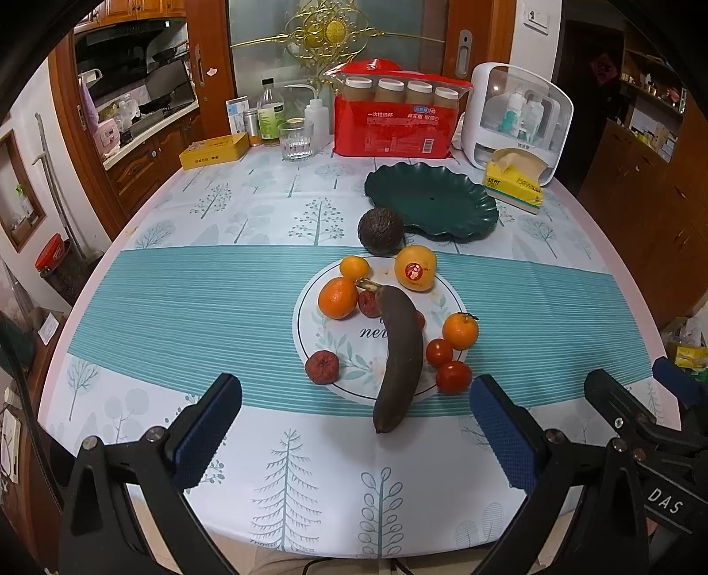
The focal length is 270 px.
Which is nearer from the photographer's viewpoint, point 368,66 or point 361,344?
point 361,344

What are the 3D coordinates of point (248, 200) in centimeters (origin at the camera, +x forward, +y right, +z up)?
(46.2, -19.6, 18.8)

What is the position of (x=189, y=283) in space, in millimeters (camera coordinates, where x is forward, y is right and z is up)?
(336, -231, 23)

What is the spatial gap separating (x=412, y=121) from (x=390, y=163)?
11.4cm

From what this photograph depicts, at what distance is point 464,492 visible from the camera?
0.19 m

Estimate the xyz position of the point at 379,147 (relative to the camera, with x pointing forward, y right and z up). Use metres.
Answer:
(0.558, 0.063, 0.351)

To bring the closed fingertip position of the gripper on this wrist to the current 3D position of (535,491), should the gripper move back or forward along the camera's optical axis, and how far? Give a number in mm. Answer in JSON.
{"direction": "back", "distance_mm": 86}

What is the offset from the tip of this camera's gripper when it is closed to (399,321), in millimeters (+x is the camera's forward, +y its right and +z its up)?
(123, 45, 14)

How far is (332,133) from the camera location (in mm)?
653

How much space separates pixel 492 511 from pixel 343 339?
242 mm

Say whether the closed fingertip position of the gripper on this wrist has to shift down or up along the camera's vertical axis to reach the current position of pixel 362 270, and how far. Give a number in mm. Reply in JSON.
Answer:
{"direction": "up", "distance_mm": 70}

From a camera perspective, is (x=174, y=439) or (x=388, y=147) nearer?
(x=174, y=439)

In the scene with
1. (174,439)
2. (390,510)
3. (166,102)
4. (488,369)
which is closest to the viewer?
(174,439)

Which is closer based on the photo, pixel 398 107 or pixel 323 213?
pixel 323 213

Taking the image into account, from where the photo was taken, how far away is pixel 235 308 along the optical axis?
1.023 feet

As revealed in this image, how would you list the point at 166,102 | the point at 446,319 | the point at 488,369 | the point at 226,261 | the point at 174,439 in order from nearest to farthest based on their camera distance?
the point at 174,439, the point at 488,369, the point at 446,319, the point at 226,261, the point at 166,102

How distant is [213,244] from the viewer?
385 millimetres

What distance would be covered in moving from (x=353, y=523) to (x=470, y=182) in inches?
22.68

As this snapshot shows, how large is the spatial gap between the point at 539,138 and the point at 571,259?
1.090 ft

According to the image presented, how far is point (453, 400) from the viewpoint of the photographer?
247 mm

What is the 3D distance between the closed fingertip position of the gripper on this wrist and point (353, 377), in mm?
140

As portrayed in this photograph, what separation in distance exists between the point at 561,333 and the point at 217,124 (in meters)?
1.00

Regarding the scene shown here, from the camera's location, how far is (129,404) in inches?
8.81

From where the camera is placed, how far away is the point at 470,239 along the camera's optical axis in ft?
1.31

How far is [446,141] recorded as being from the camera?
21.64 inches

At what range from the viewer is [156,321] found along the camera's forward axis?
0.969 ft

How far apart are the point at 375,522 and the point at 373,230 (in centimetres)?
31.8
